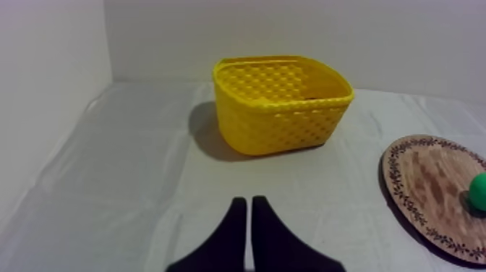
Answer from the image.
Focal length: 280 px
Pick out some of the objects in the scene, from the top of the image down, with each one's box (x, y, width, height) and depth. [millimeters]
- yellow plastic basket: [213, 56, 141, 100], 369 mm
- round wooden board: [382, 135, 104, 129], 407 mm
- green ball: [469, 173, 17, 38], 329 mm

